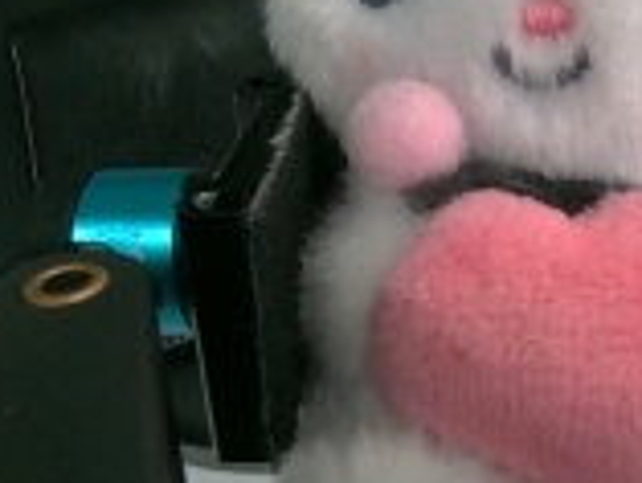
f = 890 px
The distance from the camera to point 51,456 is 6 cm.
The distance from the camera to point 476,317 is 7 cm.
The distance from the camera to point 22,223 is 26 cm.
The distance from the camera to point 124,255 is 8 cm.
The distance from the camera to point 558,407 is 7 cm.
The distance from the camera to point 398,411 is 8 cm.
